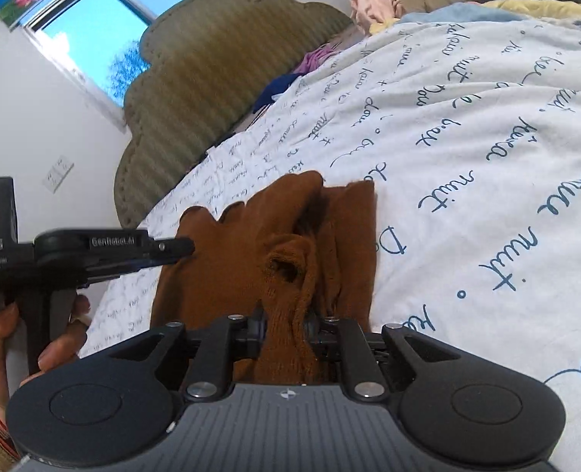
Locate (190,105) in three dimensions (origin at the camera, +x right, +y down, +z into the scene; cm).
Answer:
(-48.9, -64.2, 123.3)

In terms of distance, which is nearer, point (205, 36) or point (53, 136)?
point (53, 136)

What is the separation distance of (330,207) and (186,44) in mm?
1477

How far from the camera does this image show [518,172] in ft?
0.386

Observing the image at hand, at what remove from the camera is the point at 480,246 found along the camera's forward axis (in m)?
0.118

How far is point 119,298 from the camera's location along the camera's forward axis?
49.8 centimetres

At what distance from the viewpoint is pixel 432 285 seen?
0.128m

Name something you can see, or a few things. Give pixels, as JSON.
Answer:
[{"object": "window", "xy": [95, 48]}, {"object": "brown knitted garment", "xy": [275, 232]}]

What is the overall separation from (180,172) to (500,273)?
134.9cm

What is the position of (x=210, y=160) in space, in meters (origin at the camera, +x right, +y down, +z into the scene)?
(-0.188, -0.179, 0.637)

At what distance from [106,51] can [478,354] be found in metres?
1.731

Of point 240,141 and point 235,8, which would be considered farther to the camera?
point 235,8

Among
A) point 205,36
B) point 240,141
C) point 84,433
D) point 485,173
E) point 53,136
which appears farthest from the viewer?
point 205,36

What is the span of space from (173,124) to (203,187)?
0.824 meters

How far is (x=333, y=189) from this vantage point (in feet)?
0.726

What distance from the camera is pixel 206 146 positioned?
4.285 feet

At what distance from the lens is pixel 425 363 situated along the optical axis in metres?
0.063

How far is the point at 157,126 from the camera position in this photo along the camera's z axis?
3.823ft
